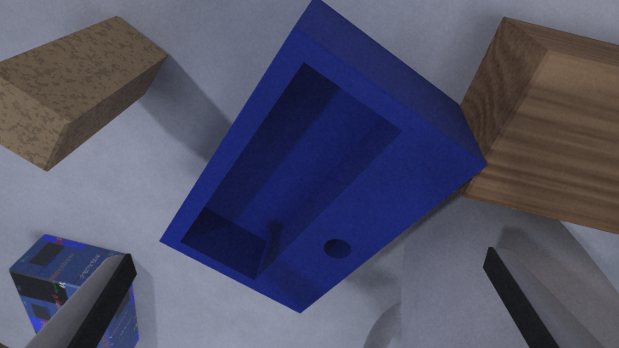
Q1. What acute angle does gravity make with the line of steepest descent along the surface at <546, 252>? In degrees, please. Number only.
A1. 3

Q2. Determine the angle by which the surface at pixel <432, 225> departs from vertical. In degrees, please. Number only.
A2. 7

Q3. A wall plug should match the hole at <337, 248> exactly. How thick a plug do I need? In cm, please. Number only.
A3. 1.0

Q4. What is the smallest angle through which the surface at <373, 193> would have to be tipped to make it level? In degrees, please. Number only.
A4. 0

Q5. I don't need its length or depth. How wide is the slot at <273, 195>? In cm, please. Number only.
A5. 3.1

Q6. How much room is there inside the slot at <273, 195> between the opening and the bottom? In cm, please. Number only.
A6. 2.0

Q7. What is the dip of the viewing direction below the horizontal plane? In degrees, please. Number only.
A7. 53

